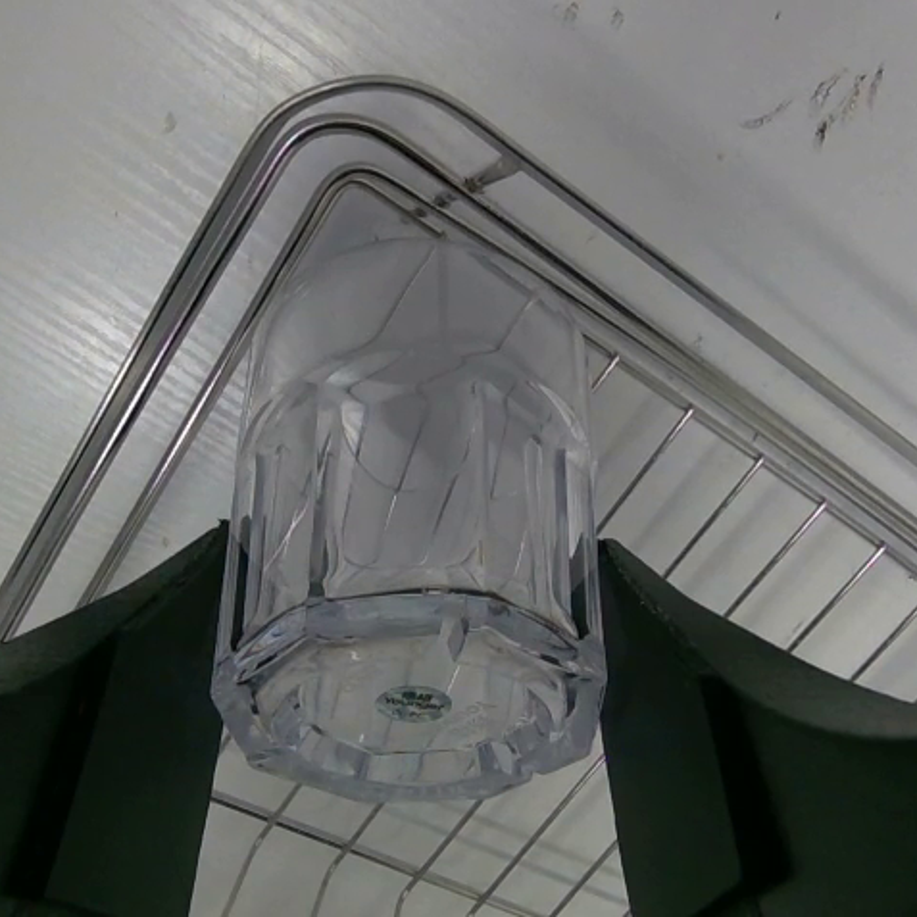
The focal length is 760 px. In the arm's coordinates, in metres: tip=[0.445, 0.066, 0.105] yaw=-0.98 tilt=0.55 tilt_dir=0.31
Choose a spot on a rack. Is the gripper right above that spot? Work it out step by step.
Rack: at (718, 489)
Spot straight below the gripper: (419, 549)
Gap right in the picture ≈ 0.114 m
Gap up in the picture ≈ -0.031 m (measured in the arm's xy plane; from this camera angle, the point appears above the landing spot)
Picture right, in the arm's axes = (cos(yaw), sin(yaw)) = (cos(-0.98), sin(-0.98)) = (0.557, -0.830)
Picture up, in the arm's axes = (-sin(yaw), cos(yaw)) = (0.830, 0.557)
Move = gap right * picture right + gap up * picture up = 0.114 * (0.557, -0.830) + (-0.031) * (0.830, 0.557) = (0.038, -0.112) m
New position = tip + move = (0.445, 0.066) + (0.038, -0.112) = (0.483, -0.046) m
Length of the move = sqrt(0.038^2 + (-0.112)^2) = 0.118 m
Lined up (within 0.02 m)? 0.118 >= 0.02, so no
